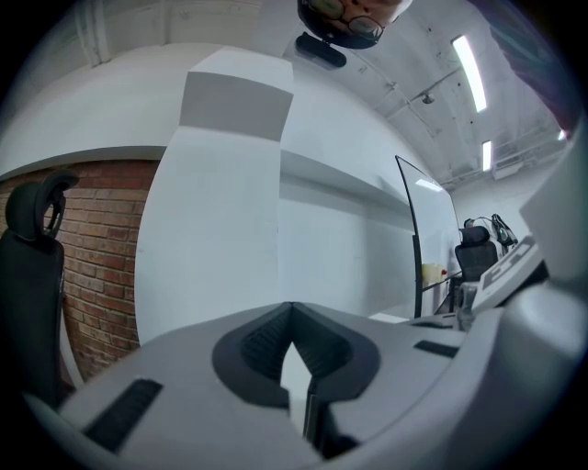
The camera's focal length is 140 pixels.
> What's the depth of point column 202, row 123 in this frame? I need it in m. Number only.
0.366
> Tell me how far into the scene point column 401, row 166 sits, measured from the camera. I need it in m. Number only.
0.744
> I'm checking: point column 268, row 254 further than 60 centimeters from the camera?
No.
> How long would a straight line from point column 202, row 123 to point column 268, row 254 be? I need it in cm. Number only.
52.9
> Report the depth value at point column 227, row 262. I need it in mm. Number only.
343
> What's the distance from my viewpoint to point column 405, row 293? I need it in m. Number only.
1.014
